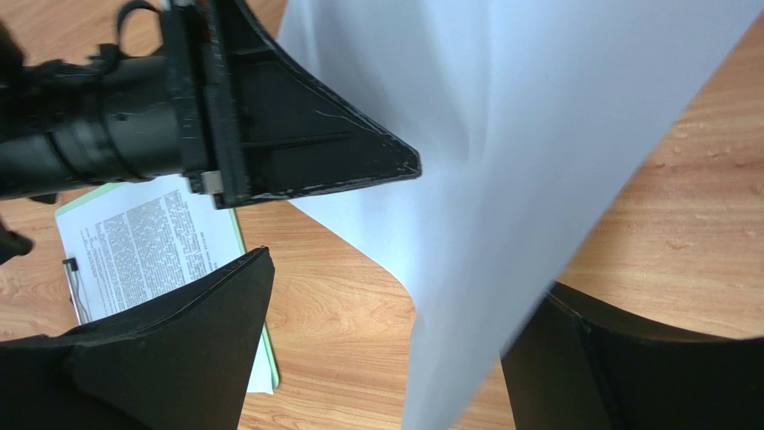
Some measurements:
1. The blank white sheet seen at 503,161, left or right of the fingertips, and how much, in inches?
Right by 2.7 inches
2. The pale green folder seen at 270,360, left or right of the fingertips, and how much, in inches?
Left by 3.4 inches
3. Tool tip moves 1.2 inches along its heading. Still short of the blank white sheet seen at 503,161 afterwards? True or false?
True
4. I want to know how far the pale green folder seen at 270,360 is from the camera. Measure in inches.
Roughly 12.2 inches
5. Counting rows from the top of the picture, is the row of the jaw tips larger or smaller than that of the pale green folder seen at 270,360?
Smaller
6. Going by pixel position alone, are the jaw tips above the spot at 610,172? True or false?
False
